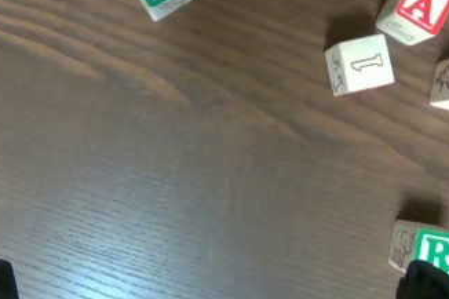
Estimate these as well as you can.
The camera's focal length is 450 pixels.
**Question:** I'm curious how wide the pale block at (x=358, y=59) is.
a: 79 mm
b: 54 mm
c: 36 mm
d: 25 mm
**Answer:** c

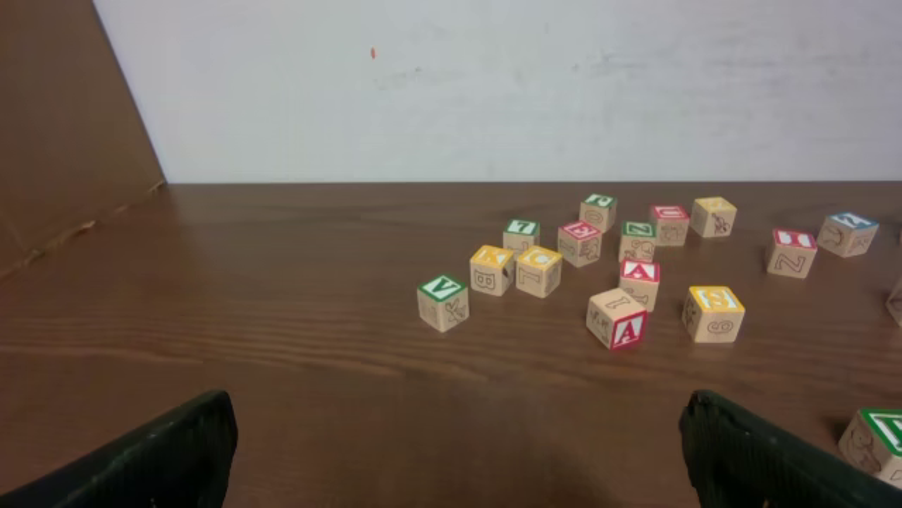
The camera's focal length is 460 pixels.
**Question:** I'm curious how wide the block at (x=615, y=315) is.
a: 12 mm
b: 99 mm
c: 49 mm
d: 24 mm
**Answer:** c

